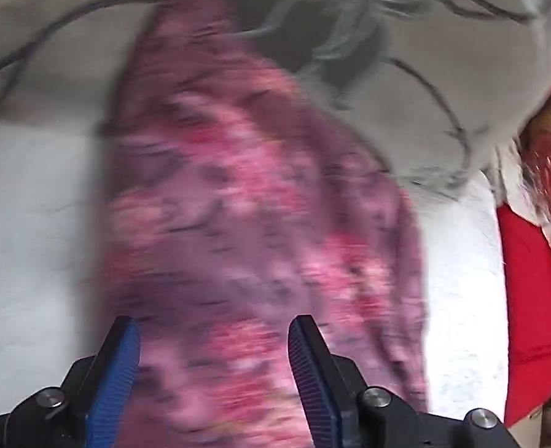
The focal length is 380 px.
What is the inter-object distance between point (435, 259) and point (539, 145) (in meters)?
0.537

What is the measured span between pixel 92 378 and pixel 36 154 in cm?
13.2

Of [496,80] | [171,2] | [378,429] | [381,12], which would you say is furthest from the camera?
[496,80]

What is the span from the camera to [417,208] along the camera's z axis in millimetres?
349

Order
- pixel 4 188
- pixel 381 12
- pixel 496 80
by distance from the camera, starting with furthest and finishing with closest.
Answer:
1. pixel 496 80
2. pixel 381 12
3. pixel 4 188

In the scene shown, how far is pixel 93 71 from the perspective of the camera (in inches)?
6.98

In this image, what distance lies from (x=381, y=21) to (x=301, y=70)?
63 millimetres

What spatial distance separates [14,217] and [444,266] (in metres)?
0.358

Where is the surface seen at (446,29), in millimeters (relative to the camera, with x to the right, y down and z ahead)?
(123, -132, 219)

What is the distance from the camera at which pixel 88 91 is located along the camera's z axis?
0.597 feet

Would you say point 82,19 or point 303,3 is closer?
point 82,19

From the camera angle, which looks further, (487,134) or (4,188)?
(487,134)

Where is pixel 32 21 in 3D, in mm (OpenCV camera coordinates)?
(-120, -106, 144)

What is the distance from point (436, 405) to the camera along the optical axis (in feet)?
0.976

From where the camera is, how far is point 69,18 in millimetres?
153

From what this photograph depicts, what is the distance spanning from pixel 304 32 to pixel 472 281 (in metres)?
0.323

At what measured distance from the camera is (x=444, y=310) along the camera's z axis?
334 millimetres

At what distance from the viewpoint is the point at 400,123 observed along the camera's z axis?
0.283 m

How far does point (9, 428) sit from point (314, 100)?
243 mm

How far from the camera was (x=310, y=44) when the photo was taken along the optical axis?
211mm

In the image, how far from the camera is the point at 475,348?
356 millimetres

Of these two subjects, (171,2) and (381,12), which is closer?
(171,2)

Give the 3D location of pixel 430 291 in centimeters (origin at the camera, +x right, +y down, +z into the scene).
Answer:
(14.5, 6.1, 32.6)
